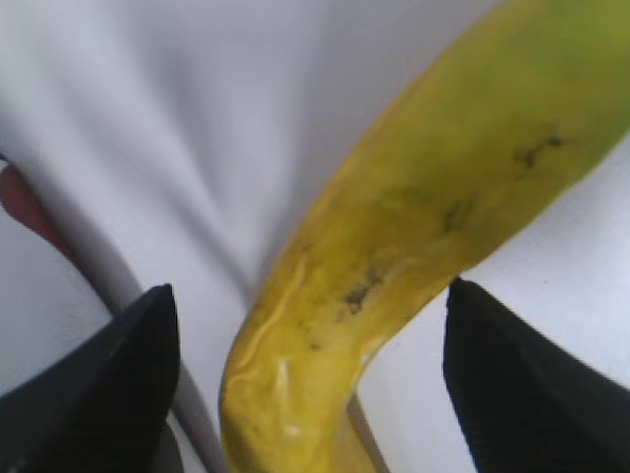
Depth check: which is nearer the camera, the spot at pixel x=272, y=95 or the spot at pixel x=591, y=32?

The spot at pixel x=591, y=32.

How much extra distance from the camera does the spot at pixel x=341, y=27 have compared with the spot at pixel x=457, y=168?

Approx. 0.025 m.

The spot at pixel x=556, y=82 — depth?

Approx. 0.088 m.

closer one? the spot at pixel x=273, y=136 / the spot at pixel x=465, y=206

The spot at pixel x=465, y=206.

